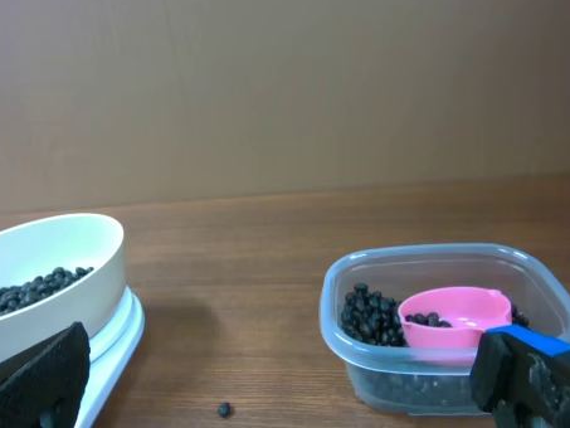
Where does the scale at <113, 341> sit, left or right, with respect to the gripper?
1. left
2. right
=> 1
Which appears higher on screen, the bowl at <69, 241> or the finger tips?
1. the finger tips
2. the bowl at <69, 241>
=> 2
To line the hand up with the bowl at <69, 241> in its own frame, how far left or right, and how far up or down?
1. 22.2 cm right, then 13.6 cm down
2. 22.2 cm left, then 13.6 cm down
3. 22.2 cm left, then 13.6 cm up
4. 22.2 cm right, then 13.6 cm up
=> 2
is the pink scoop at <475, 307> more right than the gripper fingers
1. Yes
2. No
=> 1
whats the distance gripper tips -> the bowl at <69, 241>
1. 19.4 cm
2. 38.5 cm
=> 2
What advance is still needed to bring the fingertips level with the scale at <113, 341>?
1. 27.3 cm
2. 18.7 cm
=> 2
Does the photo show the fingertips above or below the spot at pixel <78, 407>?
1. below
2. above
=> 2
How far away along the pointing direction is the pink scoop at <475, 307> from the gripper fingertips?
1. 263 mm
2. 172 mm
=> 2
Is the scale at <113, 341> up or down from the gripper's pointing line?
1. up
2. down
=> 2
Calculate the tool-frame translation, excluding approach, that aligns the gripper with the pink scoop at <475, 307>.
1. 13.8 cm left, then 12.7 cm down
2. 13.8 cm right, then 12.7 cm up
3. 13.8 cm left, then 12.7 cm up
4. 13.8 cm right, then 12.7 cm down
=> 4
